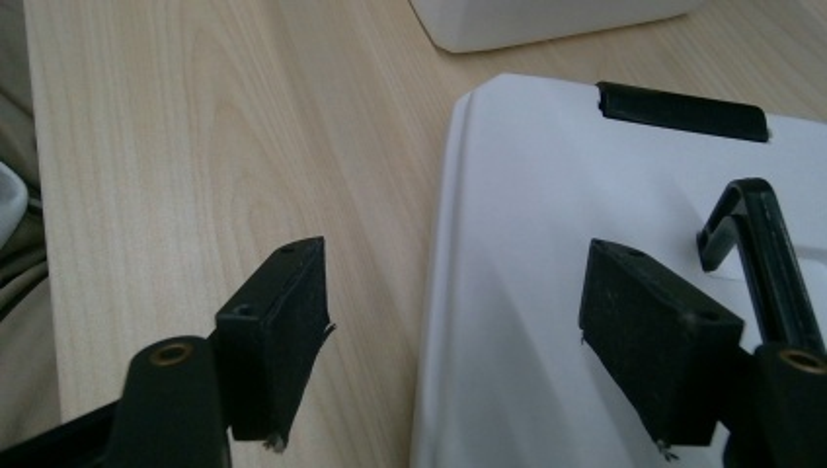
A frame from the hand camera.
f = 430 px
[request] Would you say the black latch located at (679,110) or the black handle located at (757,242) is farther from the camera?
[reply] the black latch
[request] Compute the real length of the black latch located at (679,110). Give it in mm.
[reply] 66 millimeters
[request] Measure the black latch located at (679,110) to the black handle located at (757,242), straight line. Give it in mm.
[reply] 83 millimeters
